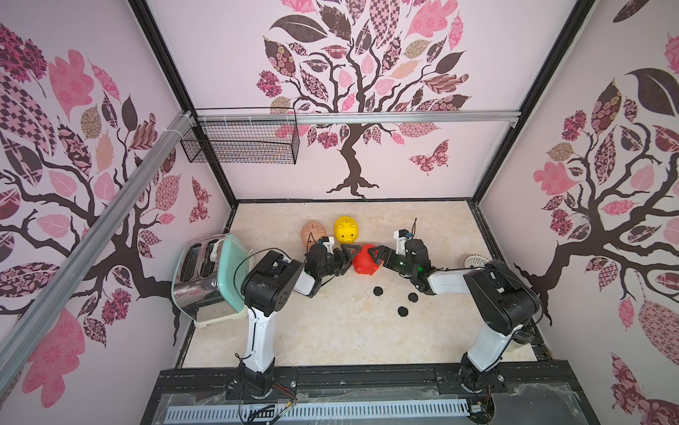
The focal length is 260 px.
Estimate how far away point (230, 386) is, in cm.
73.6
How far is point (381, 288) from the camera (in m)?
0.946
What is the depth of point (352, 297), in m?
0.928
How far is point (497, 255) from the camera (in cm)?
108.9
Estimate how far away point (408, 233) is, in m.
0.893
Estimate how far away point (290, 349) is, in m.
0.823
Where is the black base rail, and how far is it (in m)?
(415, 383), 0.764 m
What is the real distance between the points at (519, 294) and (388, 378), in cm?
46.8
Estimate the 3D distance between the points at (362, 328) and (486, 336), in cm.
40.0
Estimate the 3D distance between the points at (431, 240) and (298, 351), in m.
0.678
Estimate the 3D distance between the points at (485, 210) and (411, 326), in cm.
71.7
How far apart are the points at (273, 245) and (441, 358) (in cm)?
73.6
